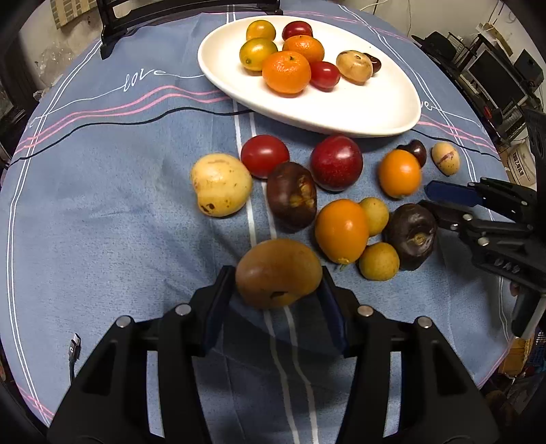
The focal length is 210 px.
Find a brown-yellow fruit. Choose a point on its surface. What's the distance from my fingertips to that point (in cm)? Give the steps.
Where the fingertips would meet: at (272, 271), depth ≈ 13.1 cm
Brown-yellow fruit: at (278, 273), depth ≈ 9.3 cm
Forward = object depth - fingertip depth = 9.3 - 13.1 = -3.8 cm
Right of the fingertips ≈ 0.3 cm
Down from the fingertips ≈ -0.9 cm
Straight-line distance = sqrt(forward^2 + right^2 + down^2) = sqrt((-3.8)^2 + 0.3^2 + (-0.9)^2) = 3.9 cm
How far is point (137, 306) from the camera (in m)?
0.10
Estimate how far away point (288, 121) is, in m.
0.14
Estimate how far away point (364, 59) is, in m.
0.17
